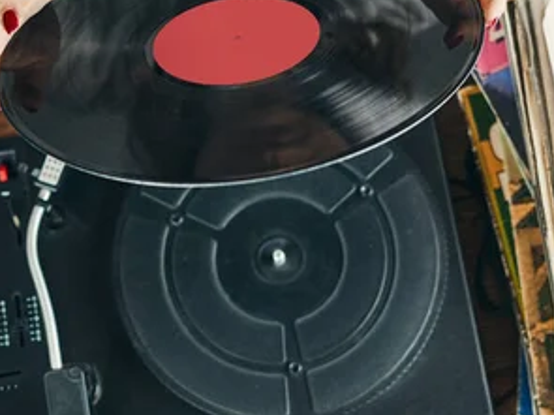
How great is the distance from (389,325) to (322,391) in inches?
2.9

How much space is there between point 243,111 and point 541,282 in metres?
0.38

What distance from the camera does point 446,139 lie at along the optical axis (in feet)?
3.12

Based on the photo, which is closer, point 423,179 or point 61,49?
point 61,49

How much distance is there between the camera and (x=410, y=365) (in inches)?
33.3

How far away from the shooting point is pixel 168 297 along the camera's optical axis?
84 centimetres

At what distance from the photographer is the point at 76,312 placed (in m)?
0.87

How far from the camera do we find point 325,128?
0.61m

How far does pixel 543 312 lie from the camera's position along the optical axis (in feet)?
2.90

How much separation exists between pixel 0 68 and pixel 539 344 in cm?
49

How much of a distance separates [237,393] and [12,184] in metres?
0.26

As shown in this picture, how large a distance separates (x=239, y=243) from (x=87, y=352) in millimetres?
152

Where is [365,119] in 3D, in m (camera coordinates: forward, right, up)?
(0.61, 0.05, 0.05)

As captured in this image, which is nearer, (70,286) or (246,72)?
(246,72)

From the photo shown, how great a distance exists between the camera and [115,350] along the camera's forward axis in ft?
2.85

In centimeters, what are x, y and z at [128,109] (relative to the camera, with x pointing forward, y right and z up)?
(64, -9, 6)

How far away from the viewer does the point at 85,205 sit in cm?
89

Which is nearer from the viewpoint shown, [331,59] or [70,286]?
[331,59]

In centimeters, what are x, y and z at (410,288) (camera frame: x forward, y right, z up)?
(85, 11, -6)

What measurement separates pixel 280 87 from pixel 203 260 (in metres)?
0.26

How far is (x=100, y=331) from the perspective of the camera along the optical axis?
0.87m
